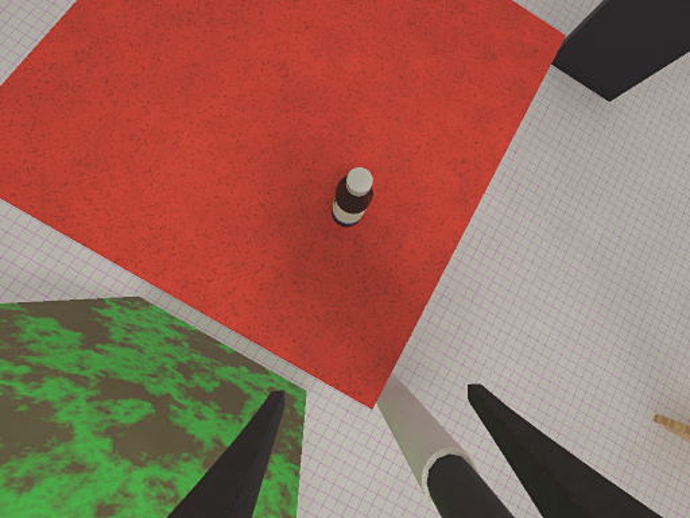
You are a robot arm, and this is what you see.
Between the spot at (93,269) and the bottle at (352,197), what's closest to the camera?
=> The nearer one is the bottle at (352,197).
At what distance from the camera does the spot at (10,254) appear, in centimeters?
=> About 103.9 centimeters from the camera.
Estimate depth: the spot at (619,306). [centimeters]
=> Maybe 129.7 centimeters.
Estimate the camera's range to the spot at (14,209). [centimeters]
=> Around 105.6 centimeters.
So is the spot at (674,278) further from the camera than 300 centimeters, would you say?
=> nope
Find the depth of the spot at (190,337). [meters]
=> Roughly 0.972 meters from the viewpoint.
